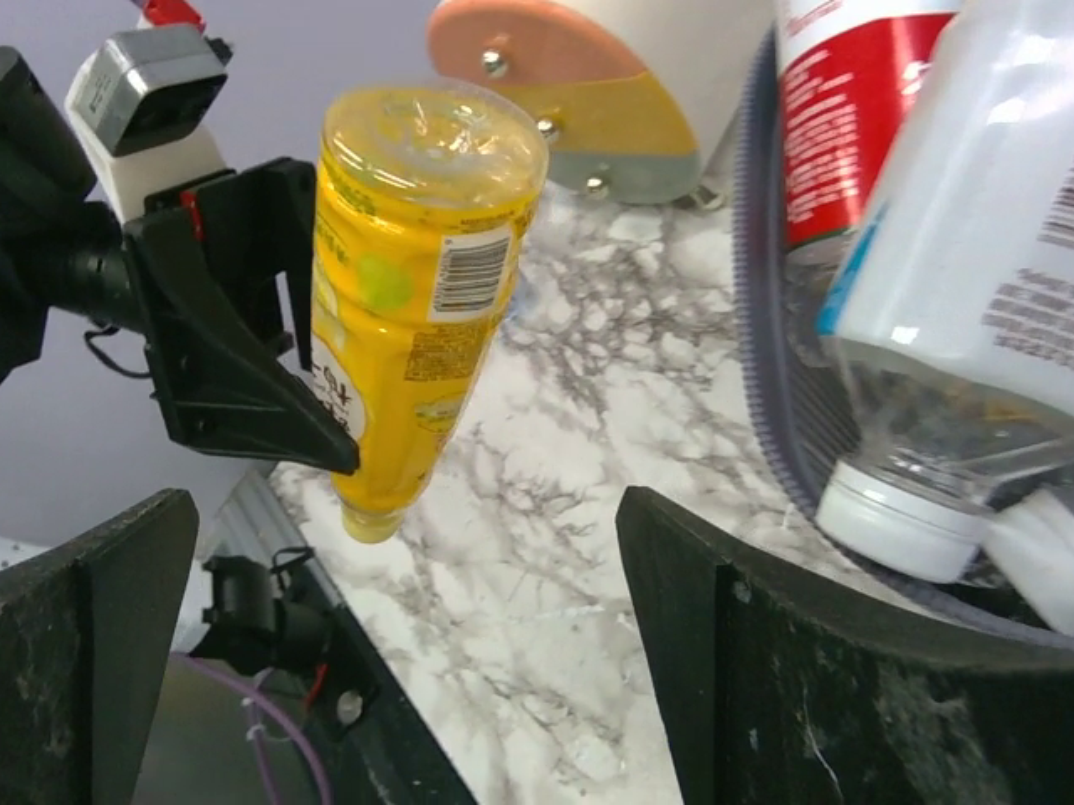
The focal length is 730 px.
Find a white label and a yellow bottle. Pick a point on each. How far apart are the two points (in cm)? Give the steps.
White label: pixel (474, 269), depth ≈ 21.6 cm
Yellow bottle: pixel (433, 160), depth ≈ 20.5 cm
Difference across the image ≈ 3.1 cm
Depth difference = 21.6 - 20.5 = 1.1 cm
Distance = √(difference across the image² + depth difference²) = √(3.1² + 1.1²) = 3.3 cm
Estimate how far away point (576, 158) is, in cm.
60.0
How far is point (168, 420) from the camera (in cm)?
30.4
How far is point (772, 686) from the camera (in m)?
0.082
